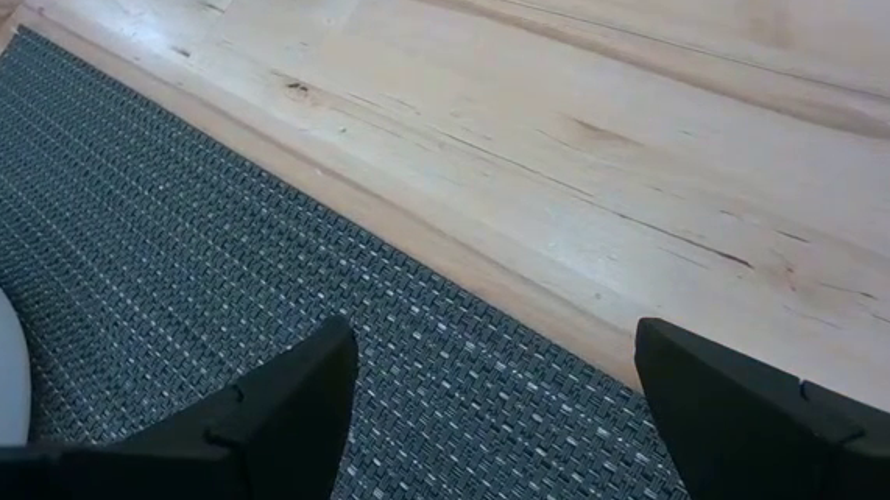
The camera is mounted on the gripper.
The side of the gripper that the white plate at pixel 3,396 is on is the left.
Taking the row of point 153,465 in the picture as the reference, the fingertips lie above it.
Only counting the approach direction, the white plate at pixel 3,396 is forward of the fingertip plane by 0.052 m.
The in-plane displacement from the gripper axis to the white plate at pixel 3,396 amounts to 0.168 m left and 0.054 m down.
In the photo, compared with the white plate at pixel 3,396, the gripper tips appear higher.
